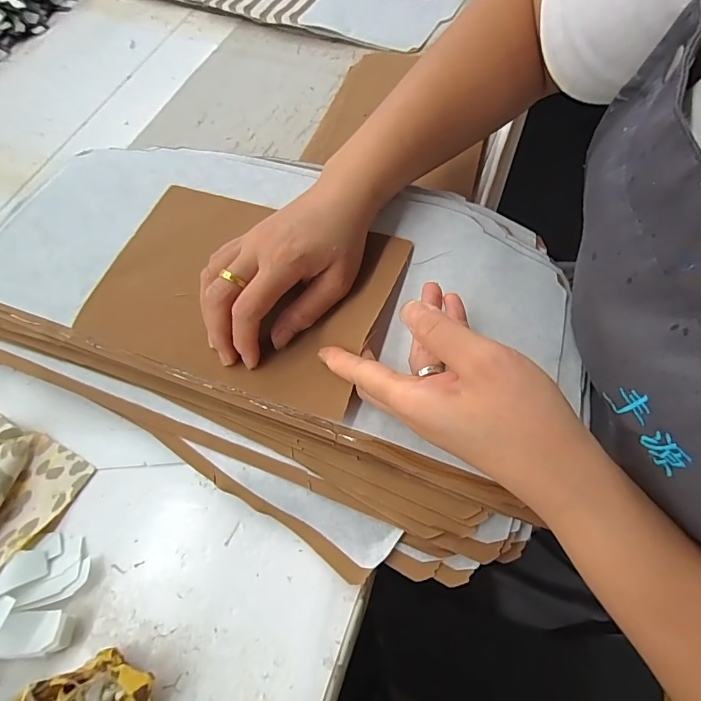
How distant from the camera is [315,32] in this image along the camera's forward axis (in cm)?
50.5

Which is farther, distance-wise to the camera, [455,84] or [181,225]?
[181,225]

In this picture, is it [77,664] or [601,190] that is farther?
[77,664]

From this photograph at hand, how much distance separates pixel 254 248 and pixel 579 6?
22.3 cm

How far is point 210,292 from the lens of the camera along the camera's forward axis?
245 mm

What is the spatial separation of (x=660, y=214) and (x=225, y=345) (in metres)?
0.224

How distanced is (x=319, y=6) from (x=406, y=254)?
43.1cm

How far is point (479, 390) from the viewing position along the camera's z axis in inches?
6.92

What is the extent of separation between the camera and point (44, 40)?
0.542 m

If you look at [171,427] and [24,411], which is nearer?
[171,427]

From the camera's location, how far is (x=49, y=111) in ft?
1.556

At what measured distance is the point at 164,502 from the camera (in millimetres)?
282

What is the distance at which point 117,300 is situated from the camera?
0.298m

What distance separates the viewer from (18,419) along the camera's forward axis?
310mm

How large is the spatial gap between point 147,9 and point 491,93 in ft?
1.740

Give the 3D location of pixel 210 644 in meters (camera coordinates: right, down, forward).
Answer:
(-0.080, 0.167, 0.240)

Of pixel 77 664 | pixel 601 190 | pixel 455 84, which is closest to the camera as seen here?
pixel 601 190

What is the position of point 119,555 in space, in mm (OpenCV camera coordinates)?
(-146, 130, 268)

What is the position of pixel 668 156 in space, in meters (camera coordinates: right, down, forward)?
(0.117, -0.071, 0.155)

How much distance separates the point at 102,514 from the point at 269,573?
4.74 inches

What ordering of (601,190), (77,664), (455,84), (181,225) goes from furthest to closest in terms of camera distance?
(181,225) > (455,84) > (77,664) > (601,190)

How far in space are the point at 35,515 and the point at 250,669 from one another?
0.172 m

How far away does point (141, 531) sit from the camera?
0.901 feet
